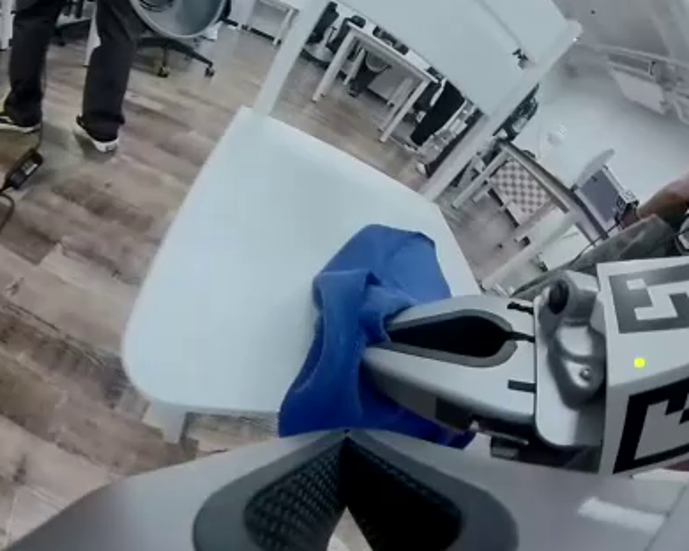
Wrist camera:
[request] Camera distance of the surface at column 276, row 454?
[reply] 76 mm.
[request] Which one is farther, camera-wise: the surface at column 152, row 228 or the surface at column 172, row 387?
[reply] The surface at column 152, row 228.
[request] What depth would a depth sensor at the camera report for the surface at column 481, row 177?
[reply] 2142 mm.
